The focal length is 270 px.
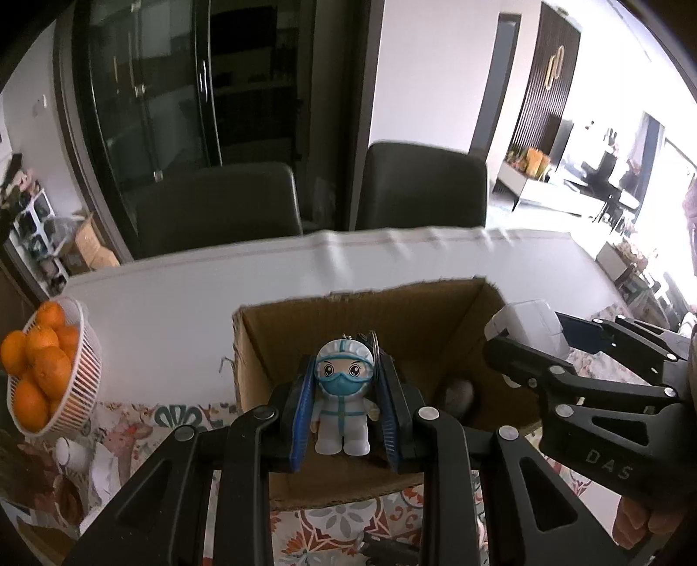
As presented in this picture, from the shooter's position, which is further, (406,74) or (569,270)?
(406,74)

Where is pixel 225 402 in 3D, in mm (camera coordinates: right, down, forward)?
(-147, 130, 287)

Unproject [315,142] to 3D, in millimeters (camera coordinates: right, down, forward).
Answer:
(-166, -842, 1288)

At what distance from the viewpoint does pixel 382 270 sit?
0.45 m

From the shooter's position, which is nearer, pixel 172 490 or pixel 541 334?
pixel 172 490

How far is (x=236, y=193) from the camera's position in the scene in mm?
458

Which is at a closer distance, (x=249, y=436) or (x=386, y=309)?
(x=249, y=436)

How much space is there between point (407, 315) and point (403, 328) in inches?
0.84

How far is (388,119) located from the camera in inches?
41.32

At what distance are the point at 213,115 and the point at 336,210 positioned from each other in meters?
0.96

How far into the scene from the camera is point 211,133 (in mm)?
983

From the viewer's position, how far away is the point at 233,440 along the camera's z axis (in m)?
0.06

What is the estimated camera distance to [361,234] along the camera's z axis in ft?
1.66

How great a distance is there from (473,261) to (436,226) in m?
0.24

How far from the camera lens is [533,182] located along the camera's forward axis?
1.86m

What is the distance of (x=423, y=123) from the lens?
1.09 meters

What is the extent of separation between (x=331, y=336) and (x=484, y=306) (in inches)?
6.07

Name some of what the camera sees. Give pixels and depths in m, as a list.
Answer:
- small figurine keychain (344, 396): 0.101 m
- open cardboard box (357, 318): 0.229 m
